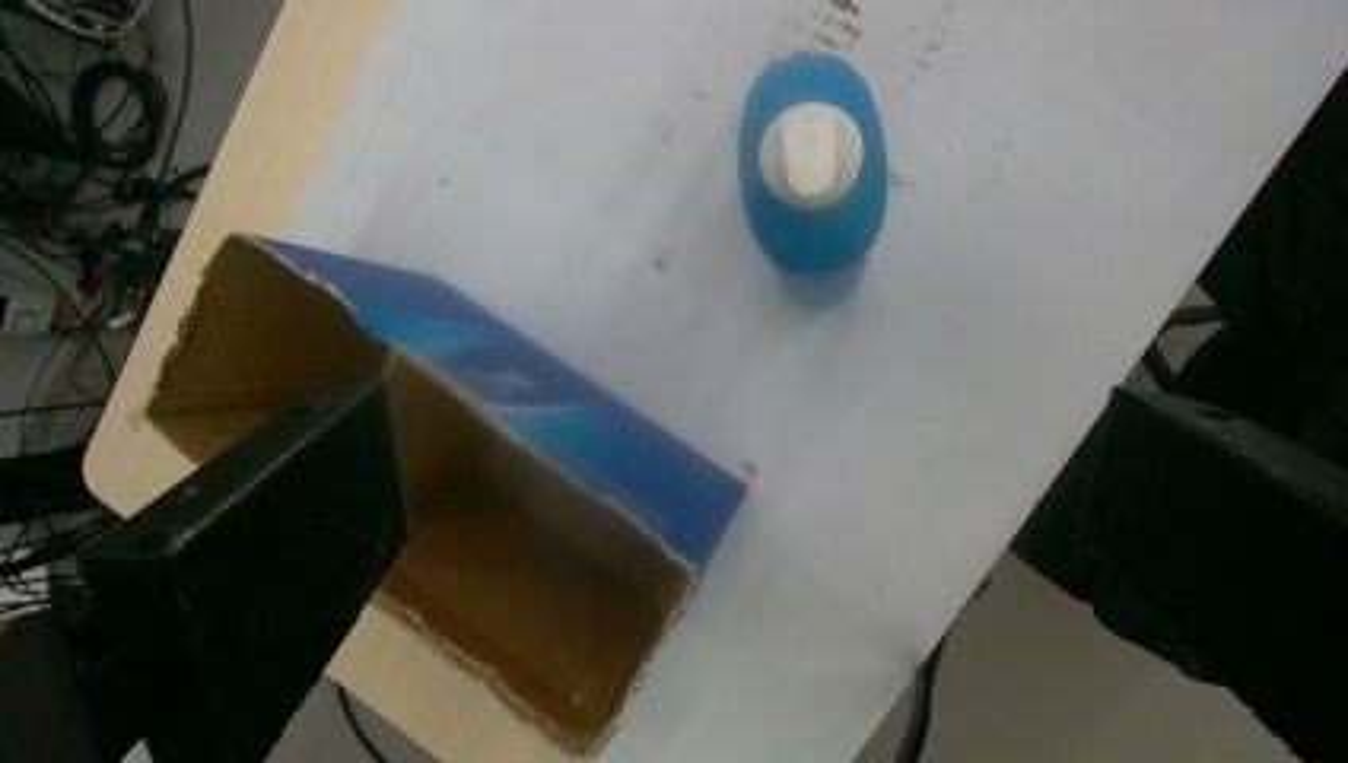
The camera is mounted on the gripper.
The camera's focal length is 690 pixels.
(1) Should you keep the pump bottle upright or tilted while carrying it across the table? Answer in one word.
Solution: Upright
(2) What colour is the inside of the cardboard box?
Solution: Plain brown
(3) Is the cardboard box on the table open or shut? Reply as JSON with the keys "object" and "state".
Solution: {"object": "cardboard box", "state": "open"}
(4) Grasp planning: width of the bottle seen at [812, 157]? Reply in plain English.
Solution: To grasp the bottle seen at [812, 157], the gripper must open about 2.0 inches.
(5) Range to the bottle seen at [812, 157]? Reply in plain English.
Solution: The range from the camera to the bottle seen at [812, 157] is 8.3 inches.
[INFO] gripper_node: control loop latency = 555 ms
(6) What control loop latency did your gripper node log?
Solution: The gripper node logged a control loop latency of 555 ms.
